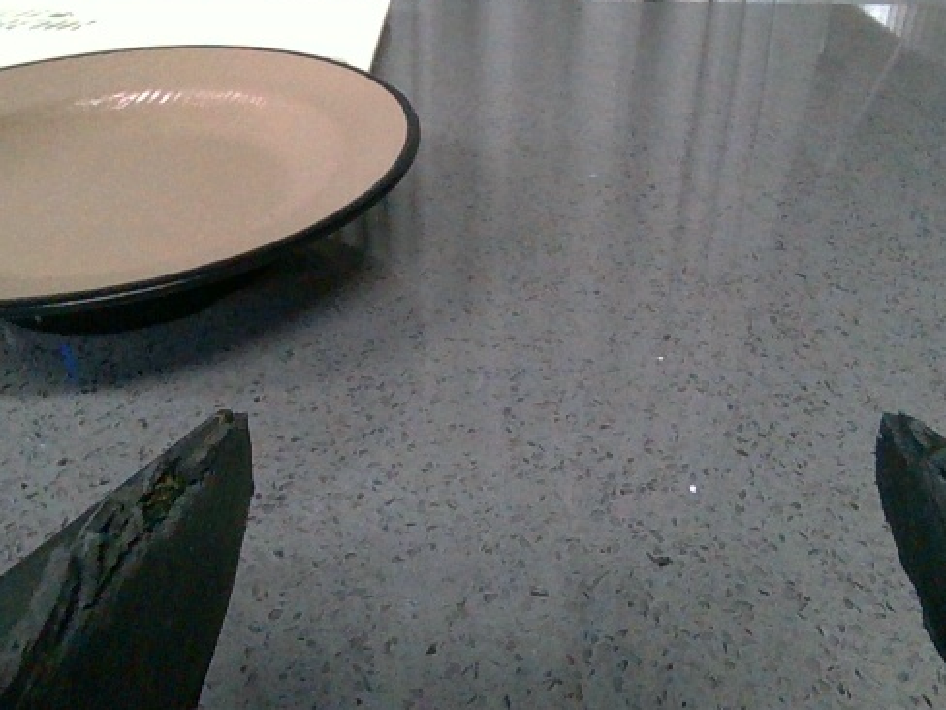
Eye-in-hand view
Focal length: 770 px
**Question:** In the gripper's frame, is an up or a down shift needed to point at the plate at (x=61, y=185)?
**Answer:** Down.

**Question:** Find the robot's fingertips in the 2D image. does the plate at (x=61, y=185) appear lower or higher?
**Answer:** Higher.

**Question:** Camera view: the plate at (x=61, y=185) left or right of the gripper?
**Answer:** Left.

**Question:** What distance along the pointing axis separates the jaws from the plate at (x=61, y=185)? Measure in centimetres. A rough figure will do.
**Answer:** Around 20 cm.

